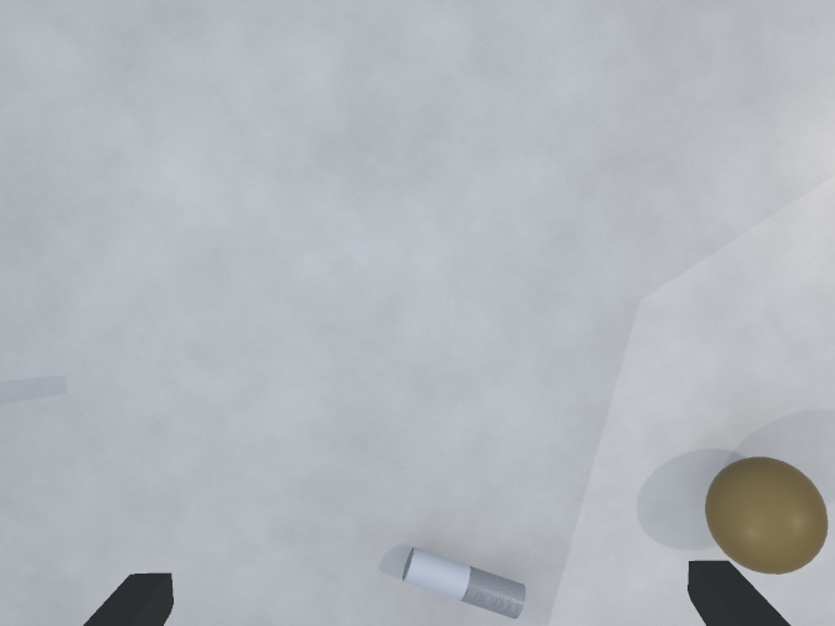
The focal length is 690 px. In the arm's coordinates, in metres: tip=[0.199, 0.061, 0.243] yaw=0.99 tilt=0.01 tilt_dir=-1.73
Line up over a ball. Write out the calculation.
Ball: at (766, 515)
Where the gripper would land: (436, 318)
Offset right in the image: about 0.155 m
Offset up in the image: about -0.085 m
Image right, in the arm's axes = (cos(yaw), sin(yaw)) = (cos(0.99), sin(0.99)) = (0.549, 0.836)
Image up, in the arm's axes = (-sin(yaw), cos(yaw)) = (-0.836, 0.549)
Move = offset right * image right + offset up * image up = 0.155 * (0.549, 0.836) + (-0.085) * (-0.836, 0.549) = (0.156, 0.083) m
Target = tip + move = (0.199, 0.061) + (0.156, 0.083) = (0.355, 0.144) m
Distance to move = sqrt(0.156^2 + 0.083^2) = 0.177 m
Already lined up (within 0.02 m)? 0.177 >= 0.02, so no
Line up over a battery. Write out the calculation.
Battery: at (464, 582)
Where the gripper would land: (436, 318)
Offset right in the image: about 0.014 m
Offset up in the image: about -0.139 m
Image right, in the arm's axes = (cos(yaw), sin(yaw)) = (cos(0.99), sin(0.99)) = (0.549, 0.836)
Image up, in the arm's axes = (-sin(yaw), cos(yaw)) = (-0.836, 0.549)
Move = offset right * image right + offset up * image up = 0.014 * (0.549, 0.836) + (-0.139) * (-0.836, 0.549) = (0.124, -0.065) m
Target = tip + move = (0.199, 0.061) + (0.124, -0.065) = (0.323, -0.004) m
Distance to move = sqrt(0.124^2 + (-0.065)^2) = 0.140 m
Already lined up (within 0.02 m)? 0.140 >= 0.02, so no
